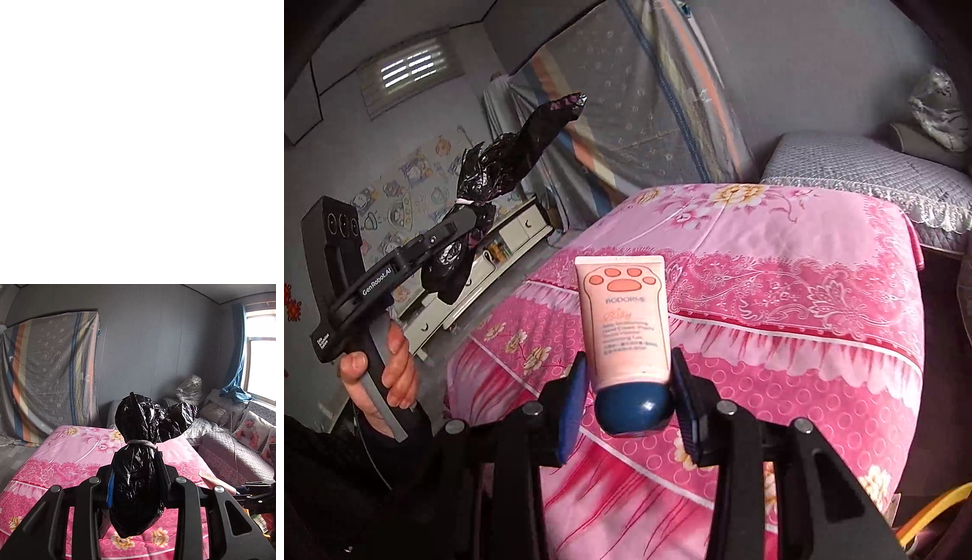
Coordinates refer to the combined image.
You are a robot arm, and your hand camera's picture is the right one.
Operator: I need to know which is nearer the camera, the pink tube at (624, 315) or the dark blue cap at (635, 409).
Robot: The dark blue cap.
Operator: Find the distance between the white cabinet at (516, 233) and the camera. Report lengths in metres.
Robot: About 2.366 m.
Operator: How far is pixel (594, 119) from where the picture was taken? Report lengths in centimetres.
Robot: About 147.3 cm.
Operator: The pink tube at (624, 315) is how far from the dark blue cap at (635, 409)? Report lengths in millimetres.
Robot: About 43 mm.
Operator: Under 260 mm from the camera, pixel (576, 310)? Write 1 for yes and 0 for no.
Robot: 0
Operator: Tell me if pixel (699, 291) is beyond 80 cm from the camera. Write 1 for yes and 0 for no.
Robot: 0
